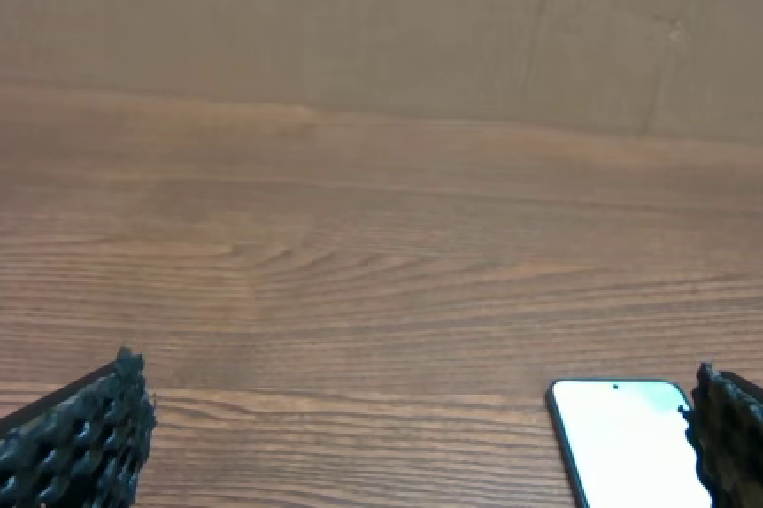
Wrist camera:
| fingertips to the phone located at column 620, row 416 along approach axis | 15 centimeters. |
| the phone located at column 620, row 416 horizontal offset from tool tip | 10 centimeters right. |
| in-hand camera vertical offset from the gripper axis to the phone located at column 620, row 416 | 17 centimeters down. |
